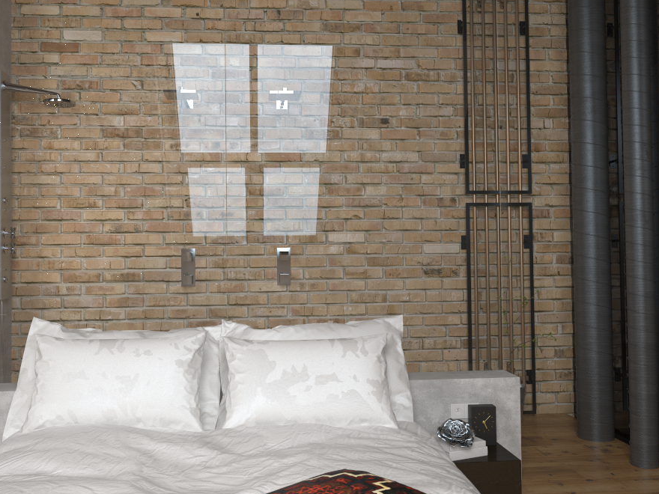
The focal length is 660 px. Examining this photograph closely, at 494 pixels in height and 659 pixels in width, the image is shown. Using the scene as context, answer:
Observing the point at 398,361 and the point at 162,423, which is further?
the point at 398,361

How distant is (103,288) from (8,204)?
0.61 m

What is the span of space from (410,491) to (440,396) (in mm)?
1591

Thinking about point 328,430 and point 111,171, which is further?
point 111,171

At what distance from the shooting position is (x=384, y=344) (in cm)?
292

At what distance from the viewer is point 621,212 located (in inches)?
157

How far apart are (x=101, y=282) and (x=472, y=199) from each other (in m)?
1.92

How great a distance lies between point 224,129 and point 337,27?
78 cm

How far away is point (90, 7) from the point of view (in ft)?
10.6

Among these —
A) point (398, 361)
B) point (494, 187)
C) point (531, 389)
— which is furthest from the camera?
point (531, 389)

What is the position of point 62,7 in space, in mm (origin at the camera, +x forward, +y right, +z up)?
(3227, -1318, 1181)

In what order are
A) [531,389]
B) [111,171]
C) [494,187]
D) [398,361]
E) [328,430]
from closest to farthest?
[328,430]
[398,361]
[111,171]
[494,187]
[531,389]

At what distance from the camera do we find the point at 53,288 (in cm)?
320

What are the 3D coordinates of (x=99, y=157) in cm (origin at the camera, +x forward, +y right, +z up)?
(324, -114, 44)

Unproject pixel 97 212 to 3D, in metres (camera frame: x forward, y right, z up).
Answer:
(3.23, -1.14, 0.17)

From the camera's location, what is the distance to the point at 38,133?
3.21m

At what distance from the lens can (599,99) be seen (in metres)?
3.92

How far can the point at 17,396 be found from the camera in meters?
2.79

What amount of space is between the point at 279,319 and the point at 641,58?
7.45 ft

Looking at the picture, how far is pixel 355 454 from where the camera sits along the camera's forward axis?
2255mm

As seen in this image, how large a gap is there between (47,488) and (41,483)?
0.18ft

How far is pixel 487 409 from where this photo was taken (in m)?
3.14

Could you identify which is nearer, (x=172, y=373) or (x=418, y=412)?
(x=172, y=373)
